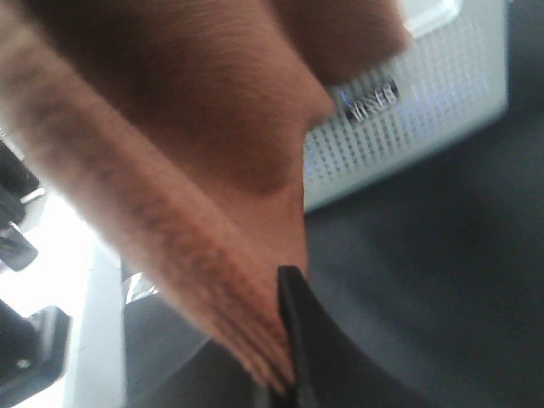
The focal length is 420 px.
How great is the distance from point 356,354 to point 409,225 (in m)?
0.36

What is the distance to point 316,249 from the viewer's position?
0.44m

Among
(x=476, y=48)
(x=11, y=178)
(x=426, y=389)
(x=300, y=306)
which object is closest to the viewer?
(x=300, y=306)

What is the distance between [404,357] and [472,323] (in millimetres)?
56

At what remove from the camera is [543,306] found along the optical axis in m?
0.30

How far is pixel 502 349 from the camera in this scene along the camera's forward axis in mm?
294

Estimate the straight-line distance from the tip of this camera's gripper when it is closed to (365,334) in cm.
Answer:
25.3

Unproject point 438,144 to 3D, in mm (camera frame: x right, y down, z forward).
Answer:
(182, -49, 468)

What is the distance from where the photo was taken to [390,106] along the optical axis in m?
0.42

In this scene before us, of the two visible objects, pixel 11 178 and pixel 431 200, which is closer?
pixel 431 200

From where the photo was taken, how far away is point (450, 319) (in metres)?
0.33

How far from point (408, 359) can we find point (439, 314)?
44 millimetres

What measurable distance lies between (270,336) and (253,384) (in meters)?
0.02

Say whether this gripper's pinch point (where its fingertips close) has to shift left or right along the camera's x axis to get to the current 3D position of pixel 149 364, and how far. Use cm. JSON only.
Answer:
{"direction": "left", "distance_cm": 12.2}

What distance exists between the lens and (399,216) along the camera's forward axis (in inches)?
16.96

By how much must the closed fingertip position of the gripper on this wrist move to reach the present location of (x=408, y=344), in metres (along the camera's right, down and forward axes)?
(0.103, 0.087, 0.205)

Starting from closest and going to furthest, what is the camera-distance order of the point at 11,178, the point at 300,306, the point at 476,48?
1. the point at 300,306
2. the point at 476,48
3. the point at 11,178

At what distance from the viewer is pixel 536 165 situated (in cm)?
40.8

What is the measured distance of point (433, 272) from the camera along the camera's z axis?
365mm

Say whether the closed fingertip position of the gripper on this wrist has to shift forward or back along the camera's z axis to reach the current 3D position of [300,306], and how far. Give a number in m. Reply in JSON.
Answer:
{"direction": "back", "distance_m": 0.027}

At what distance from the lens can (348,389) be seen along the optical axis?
0.06 m

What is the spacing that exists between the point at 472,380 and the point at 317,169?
235mm

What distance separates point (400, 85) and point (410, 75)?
0.041 ft

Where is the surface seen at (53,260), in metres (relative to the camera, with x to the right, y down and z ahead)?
(-0.597, 0.195, 1.174)

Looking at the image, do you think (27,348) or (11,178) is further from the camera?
(11,178)

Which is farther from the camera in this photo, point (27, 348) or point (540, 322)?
point (27, 348)

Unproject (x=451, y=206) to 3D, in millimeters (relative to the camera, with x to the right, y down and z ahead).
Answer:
(173, 17, 412)
